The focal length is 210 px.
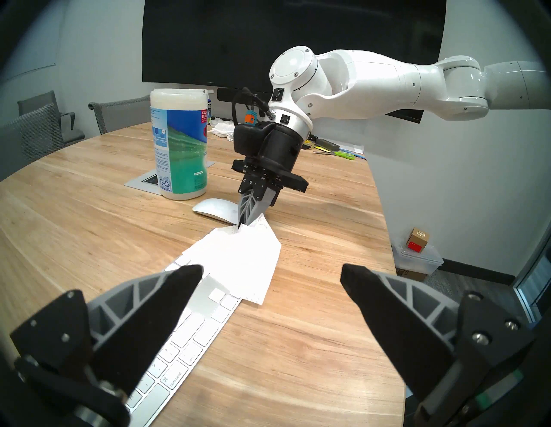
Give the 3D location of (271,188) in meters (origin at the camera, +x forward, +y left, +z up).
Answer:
(0.318, 0.003, 0.035)

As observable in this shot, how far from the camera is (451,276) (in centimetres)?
140.6

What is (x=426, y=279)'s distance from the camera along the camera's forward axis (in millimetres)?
1367

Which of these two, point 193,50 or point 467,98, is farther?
point 193,50

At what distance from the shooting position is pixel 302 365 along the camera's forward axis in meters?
0.20

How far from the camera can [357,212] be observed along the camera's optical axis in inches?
19.92

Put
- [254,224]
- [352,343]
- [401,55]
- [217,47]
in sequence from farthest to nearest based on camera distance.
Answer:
1. [217,47]
2. [401,55]
3. [254,224]
4. [352,343]

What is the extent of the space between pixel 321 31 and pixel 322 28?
0.02 m

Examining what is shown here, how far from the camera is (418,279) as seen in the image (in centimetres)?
135.2

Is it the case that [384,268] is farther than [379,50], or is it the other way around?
[379,50]

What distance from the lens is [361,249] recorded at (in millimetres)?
386

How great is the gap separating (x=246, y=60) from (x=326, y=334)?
123.8 cm

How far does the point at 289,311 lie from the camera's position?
25.9cm

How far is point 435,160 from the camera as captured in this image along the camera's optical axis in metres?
1.14

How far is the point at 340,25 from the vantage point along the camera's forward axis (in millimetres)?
840

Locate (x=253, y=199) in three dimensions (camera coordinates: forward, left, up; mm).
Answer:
(321, 31, 19)

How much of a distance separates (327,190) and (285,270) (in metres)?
0.34

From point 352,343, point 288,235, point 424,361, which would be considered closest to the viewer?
point 424,361

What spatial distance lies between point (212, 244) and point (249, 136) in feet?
0.57

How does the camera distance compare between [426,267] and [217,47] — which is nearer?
[217,47]

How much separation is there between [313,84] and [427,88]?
176mm

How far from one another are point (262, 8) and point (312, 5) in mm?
245

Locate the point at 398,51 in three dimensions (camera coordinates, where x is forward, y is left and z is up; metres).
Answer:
(0.830, -0.584, 0.750)
